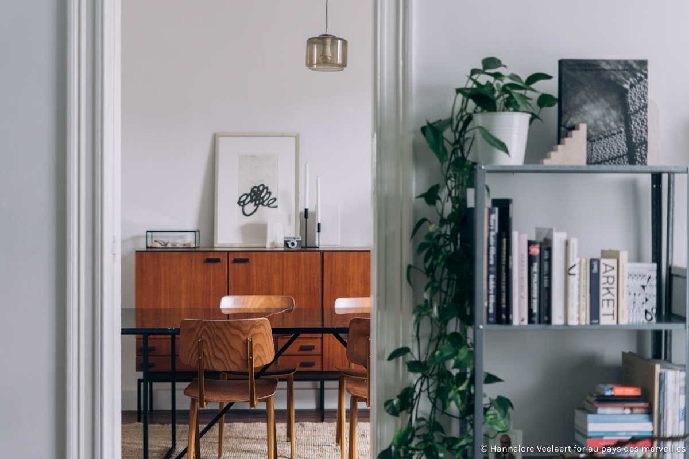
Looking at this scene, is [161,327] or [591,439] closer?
[591,439]

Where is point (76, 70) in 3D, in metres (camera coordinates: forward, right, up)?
(1.64, -0.84, 0.50)

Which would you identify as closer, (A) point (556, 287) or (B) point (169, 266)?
(A) point (556, 287)

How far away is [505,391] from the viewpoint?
1.65 metres

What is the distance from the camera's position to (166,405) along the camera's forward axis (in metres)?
3.98

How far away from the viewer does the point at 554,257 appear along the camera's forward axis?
1.41 metres

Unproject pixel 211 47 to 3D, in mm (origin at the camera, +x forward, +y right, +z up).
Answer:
(4078, -1043, 1424)

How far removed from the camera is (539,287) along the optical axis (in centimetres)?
141

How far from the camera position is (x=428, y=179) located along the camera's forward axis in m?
1.60

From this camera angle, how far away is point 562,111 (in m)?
1.47

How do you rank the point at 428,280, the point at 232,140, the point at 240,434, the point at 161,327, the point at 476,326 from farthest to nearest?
1. the point at 232,140
2. the point at 240,434
3. the point at 161,327
4. the point at 428,280
5. the point at 476,326

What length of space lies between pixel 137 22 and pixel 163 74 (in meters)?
0.45

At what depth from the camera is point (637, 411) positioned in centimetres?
149

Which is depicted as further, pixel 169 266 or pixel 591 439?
pixel 169 266

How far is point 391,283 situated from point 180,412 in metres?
2.94

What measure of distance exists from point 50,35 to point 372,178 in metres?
1.12

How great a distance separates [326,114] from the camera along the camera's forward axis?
161 inches

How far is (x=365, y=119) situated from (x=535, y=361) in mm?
2813

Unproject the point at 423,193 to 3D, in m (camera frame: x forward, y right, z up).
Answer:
(1.55, 0.23, 0.11)

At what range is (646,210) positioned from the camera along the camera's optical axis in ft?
5.46

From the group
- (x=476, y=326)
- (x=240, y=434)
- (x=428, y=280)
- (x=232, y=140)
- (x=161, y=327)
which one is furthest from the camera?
(x=232, y=140)

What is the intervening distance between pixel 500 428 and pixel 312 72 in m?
3.29

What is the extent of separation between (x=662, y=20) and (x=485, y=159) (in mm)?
800
